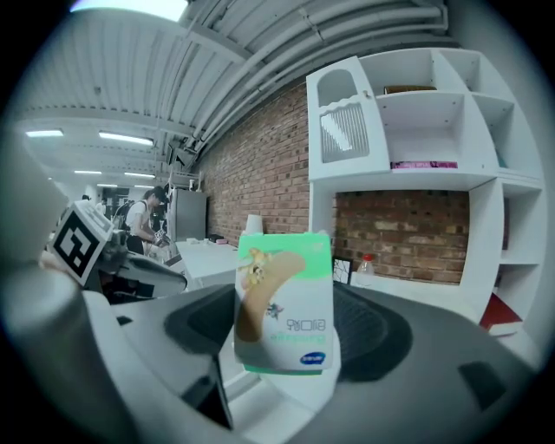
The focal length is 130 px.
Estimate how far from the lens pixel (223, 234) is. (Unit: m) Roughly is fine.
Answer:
1.74 m
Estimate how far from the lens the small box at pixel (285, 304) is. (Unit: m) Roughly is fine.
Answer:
0.08 m
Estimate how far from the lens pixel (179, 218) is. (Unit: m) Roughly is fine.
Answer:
1.77 m
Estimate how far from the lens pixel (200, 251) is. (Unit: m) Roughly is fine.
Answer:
1.18 m
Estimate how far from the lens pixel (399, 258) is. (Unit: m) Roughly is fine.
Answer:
0.52 m
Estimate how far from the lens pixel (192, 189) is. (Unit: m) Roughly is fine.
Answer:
1.94 m
